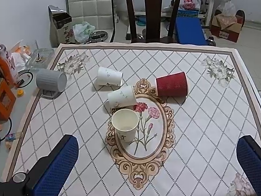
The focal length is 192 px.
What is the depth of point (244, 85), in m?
0.748
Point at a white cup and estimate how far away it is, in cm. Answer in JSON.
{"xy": [122, 96], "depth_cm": 60.9}
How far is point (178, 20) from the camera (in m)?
2.025
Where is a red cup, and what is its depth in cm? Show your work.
Location: (171, 83)
Endpoints: (157, 88), (187, 83)
Size in pixels = √((187 - 157)² + (88 - 83)²) = 30 px
Physical size ≈ 10.4 cm
Distance = focal length × physical size / size in pixels = 192 × 10.4 / 30 = 66.6 cm
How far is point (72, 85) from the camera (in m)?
0.707
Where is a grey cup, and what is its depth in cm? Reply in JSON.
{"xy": [51, 81], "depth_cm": 62.5}
